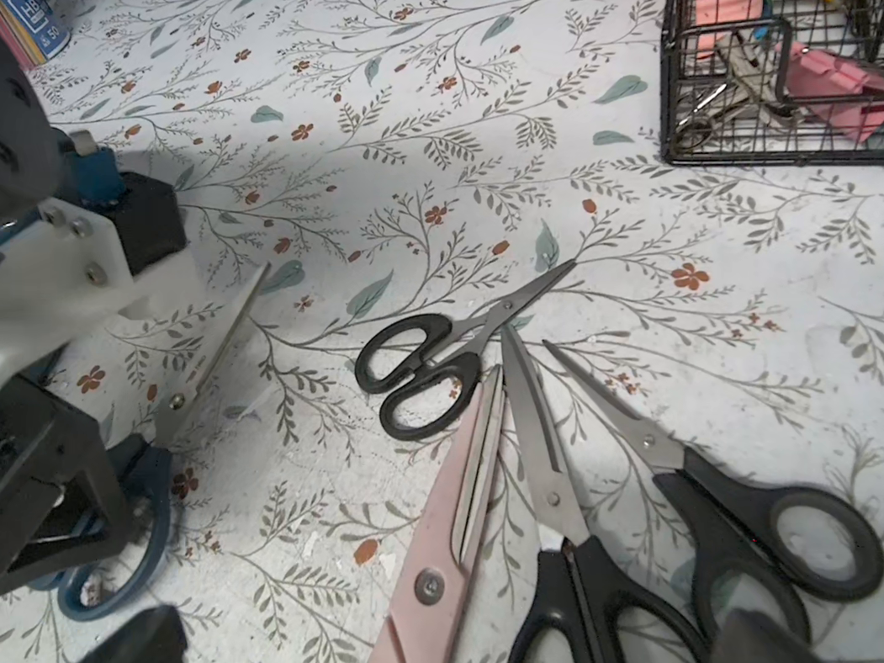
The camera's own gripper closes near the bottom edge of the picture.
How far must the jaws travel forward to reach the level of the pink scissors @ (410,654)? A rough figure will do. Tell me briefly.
0.07 m from the fingertips.
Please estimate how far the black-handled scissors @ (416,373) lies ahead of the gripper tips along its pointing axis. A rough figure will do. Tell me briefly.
0.17 m along the approach axis.
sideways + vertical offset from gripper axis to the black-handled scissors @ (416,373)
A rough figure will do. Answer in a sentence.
The gripper should go 0.02 m to the left and 0.06 m down.
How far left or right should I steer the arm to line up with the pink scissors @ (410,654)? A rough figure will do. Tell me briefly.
Close to 0.02 m to the left.
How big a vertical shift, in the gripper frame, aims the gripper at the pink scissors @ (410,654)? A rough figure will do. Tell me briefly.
Moving 0.11 m down aligns it.
